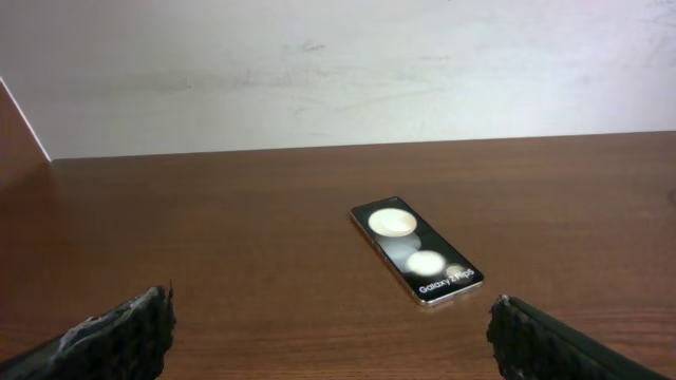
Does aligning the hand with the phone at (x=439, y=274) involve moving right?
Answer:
Yep
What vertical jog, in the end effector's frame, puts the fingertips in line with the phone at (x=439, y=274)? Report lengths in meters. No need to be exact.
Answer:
Down: 0.15 m
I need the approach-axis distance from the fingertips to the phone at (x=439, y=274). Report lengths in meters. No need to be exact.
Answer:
0.20 m
